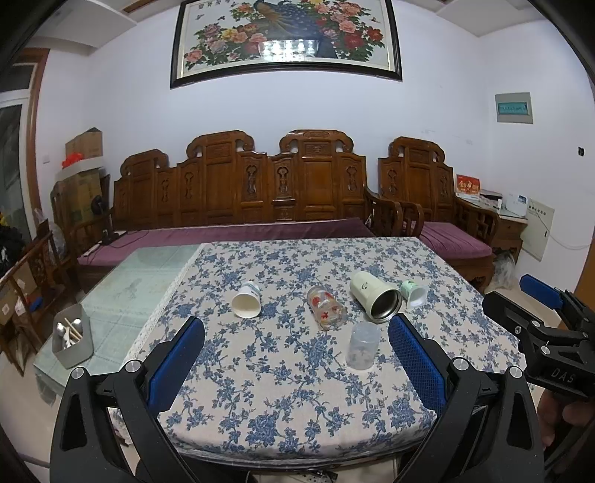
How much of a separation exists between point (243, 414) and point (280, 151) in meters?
1.55

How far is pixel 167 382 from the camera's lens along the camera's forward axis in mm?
68

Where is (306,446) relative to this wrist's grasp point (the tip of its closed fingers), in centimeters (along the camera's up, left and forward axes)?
(-25.6, -1.4, 12.1)

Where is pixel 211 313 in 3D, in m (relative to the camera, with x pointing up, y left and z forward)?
(-0.156, 0.219, 0.539)

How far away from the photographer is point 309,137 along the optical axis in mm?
1465

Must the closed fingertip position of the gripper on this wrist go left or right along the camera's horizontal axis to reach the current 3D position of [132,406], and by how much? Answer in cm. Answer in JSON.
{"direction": "left", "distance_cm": 5.0}

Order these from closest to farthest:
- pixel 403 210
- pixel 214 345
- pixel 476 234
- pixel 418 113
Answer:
pixel 214 345 → pixel 403 210 → pixel 476 234 → pixel 418 113

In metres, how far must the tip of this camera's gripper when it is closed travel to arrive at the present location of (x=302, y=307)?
0.45

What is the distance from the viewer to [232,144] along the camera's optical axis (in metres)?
1.47

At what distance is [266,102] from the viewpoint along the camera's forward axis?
137.4 centimetres

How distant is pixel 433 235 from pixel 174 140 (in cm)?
197.2

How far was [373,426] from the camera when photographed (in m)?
0.27

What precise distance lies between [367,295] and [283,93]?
1521 millimetres

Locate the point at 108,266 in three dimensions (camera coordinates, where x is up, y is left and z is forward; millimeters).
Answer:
(-86, 1147, 1036)

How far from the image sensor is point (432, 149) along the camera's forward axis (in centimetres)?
146.2

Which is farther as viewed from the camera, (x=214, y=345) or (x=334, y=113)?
(x=334, y=113)

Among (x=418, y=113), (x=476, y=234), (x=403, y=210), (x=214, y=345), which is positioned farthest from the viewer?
(x=418, y=113)

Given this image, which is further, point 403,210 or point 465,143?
point 465,143

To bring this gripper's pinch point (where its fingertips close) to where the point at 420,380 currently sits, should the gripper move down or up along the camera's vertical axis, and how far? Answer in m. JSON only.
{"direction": "down", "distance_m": 0.018}

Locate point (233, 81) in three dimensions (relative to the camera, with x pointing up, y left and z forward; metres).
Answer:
(1.254, 0.466, 1.291)

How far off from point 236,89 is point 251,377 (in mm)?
1747

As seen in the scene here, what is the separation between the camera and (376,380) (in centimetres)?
35.7

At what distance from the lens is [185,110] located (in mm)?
1357

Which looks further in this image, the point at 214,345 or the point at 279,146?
the point at 279,146

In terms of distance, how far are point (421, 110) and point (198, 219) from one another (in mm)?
1946

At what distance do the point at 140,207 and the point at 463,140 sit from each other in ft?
9.21

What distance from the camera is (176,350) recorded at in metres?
0.08
